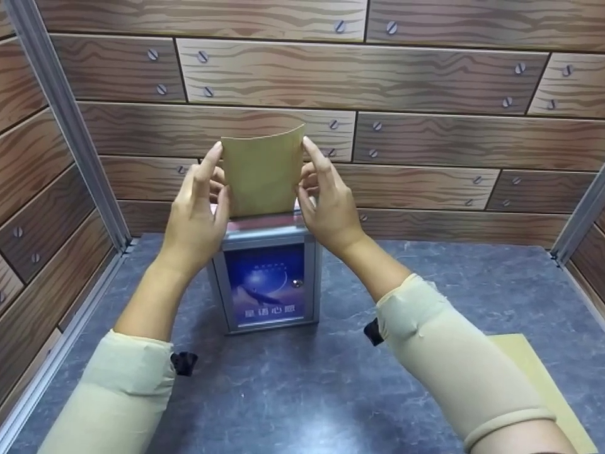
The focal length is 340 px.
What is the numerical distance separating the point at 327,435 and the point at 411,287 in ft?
1.029

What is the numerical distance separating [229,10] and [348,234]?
45.7cm

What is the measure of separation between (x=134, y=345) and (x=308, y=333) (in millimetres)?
383

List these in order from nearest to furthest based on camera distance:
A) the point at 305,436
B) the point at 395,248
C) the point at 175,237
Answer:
1. the point at 175,237
2. the point at 305,436
3. the point at 395,248

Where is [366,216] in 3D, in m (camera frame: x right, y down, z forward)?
(0.167, -0.027, 0.885)

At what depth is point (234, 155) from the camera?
42.8 cm

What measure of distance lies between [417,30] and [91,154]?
73.3 cm

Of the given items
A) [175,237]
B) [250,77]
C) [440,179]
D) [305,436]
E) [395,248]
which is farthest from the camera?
[395,248]

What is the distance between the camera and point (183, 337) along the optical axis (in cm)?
70.6

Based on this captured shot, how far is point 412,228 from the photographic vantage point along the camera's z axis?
0.900 meters

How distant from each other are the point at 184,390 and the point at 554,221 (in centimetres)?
95.3

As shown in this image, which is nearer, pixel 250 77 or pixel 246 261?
pixel 246 261

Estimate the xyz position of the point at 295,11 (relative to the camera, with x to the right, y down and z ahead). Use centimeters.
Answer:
(-1.2, -38.1, 59.7)

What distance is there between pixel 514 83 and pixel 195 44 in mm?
622

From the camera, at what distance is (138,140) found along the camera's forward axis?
30.96 inches

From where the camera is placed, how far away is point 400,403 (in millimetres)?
604

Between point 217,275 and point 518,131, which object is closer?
point 217,275

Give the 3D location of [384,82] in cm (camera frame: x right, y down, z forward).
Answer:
(16.2, -28.8, 66.7)

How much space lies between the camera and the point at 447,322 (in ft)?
1.302

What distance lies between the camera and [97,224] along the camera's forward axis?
87.8cm

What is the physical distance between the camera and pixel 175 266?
1.419 feet

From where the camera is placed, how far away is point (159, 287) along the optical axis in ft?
1.395

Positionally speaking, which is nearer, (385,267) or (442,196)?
(385,267)
